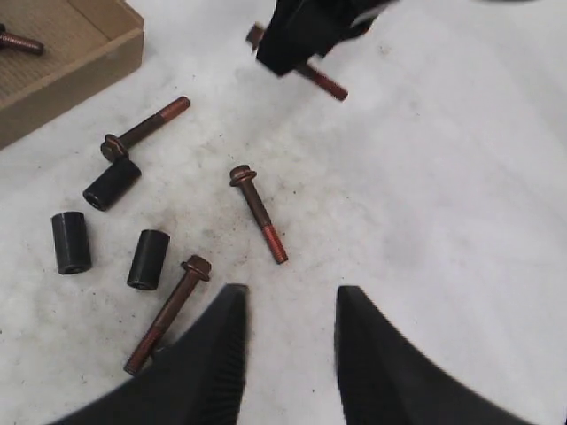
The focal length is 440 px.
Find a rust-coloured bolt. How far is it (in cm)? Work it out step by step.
Location: (241, 176)
Opposite edges: (237, 167), (282, 245)
Size in the image = √((282 − 237)² + (245 − 167)²) = 90 px
Real size ≈ 6.2 cm
Depth = focal length × real size ÷ size in the image = 440 × 6.2 ÷ 90 = 30.3 cm
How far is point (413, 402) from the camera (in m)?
0.07
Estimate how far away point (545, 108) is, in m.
0.45
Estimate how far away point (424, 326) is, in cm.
31.3
